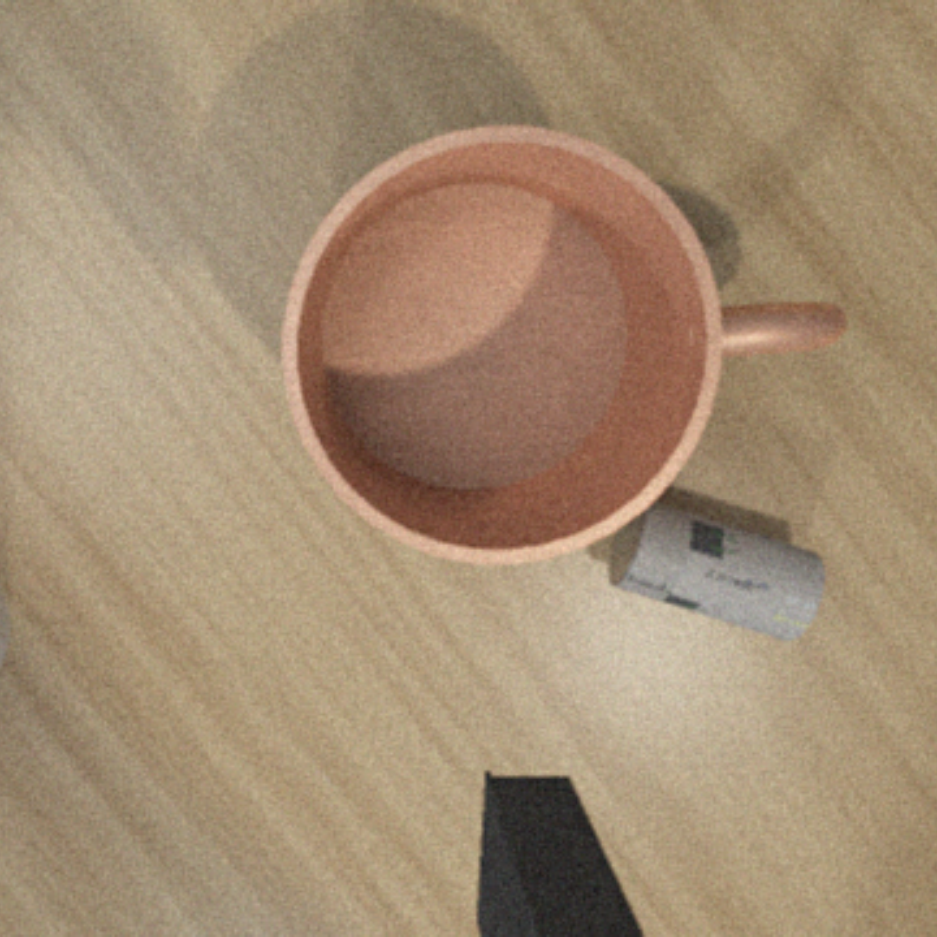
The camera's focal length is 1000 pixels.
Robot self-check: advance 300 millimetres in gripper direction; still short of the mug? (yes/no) No.
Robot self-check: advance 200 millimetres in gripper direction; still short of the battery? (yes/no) No.
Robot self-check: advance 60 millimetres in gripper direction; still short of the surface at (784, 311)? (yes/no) Yes.
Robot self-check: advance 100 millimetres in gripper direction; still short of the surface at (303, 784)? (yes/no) Yes.
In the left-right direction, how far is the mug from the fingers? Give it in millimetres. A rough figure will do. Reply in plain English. My estimate is 71 millimetres to the right.
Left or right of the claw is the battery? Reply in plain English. That's right.
